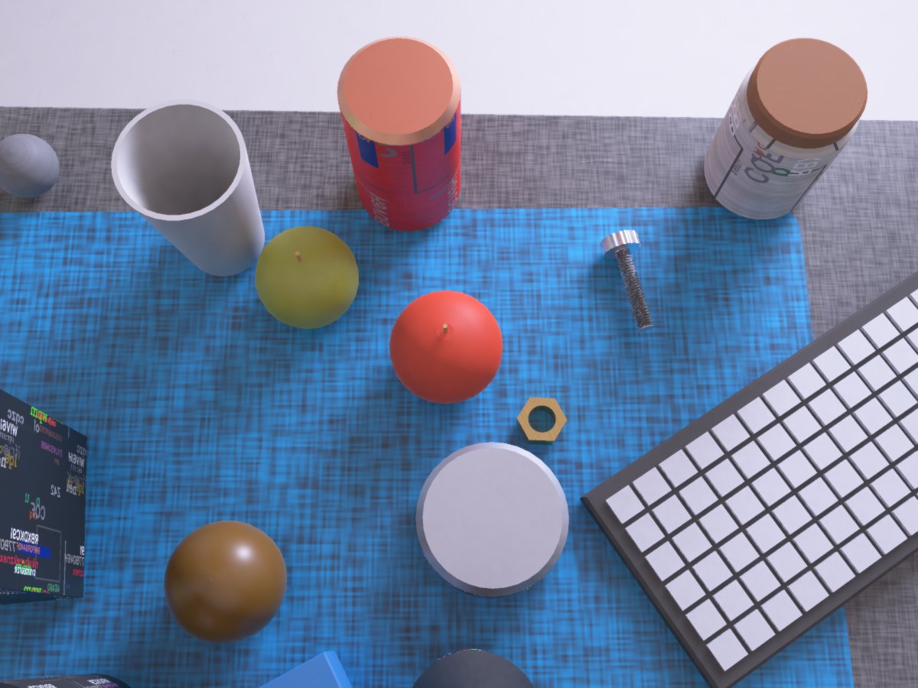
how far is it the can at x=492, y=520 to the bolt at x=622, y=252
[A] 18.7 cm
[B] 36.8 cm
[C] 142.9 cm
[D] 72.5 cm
[A]
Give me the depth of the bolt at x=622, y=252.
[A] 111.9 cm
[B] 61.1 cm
[B]
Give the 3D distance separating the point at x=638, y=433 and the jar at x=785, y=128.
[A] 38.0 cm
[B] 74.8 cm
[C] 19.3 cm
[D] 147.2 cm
[C]
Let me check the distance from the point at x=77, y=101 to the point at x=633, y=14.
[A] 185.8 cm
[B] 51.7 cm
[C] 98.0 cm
[C]
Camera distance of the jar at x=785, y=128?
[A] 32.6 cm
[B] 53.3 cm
[B]
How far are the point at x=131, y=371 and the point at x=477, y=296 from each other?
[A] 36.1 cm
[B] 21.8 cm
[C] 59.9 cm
[B]
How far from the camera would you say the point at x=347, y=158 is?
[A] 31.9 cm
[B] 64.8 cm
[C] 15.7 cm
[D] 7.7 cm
[B]
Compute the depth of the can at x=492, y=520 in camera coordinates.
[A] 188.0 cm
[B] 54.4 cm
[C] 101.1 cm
[B]
